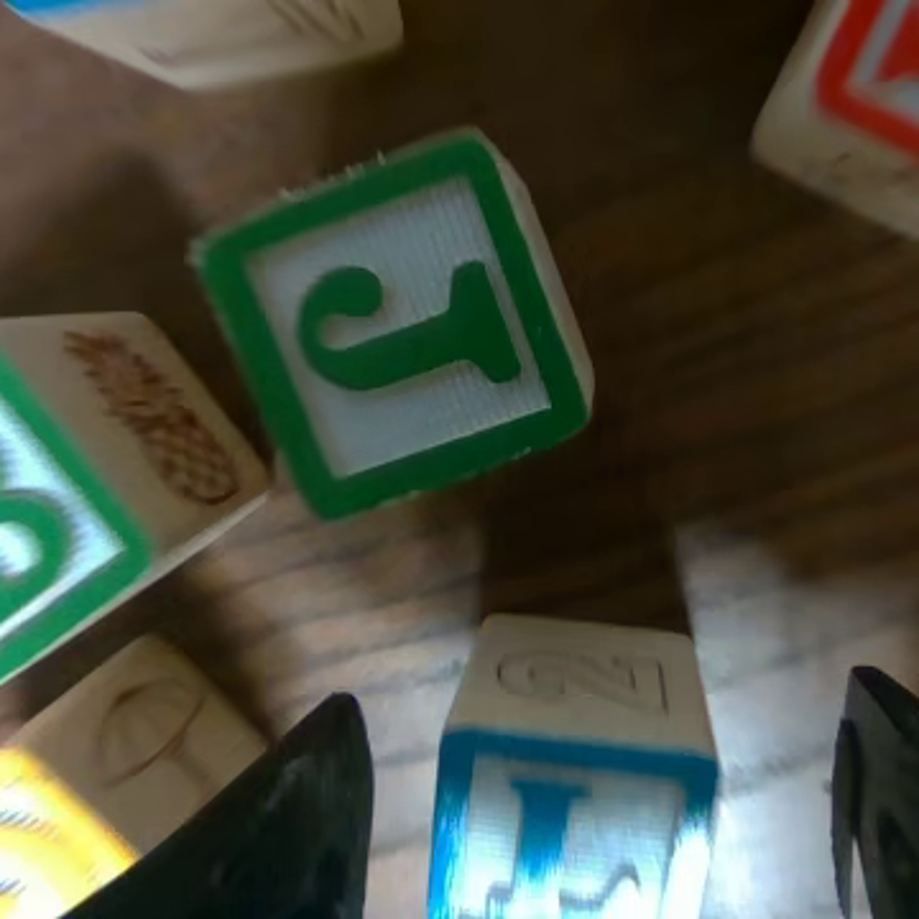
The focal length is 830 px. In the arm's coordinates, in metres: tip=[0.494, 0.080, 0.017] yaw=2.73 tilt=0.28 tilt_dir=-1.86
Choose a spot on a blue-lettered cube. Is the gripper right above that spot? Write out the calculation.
Blue-lettered cube: pixel (578, 749)
Going straight down, the gripper lands at: (582, 759)
Error right in the image ≈ 0.000 m
Error up in the image ≈ 0.005 m
Image right, in the arm's axes = (cos(yaw), sin(yaw)) = (cos(2.73), sin(2.73)) = (-0.916, 0.400)
Image up, in the arm's axes = (-sin(yaw), cos(yaw)) = (-0.400, -0.916)
Move = error right × image right + error up × image up = 0.000 × (-0.916, 0.400) + 0.005 × (-0.400, -0.916) = (-0.002, -0.005) m
Target = tip + move = (0.494, 0.080) + (-0.002, -0.005) = (0.492, 0.075) m
Length of the move = √((-0.002)² + (-0.005)²) = 0.005 m
Lined up (within 0.02 m)? 0.005 < 0.02, so yes
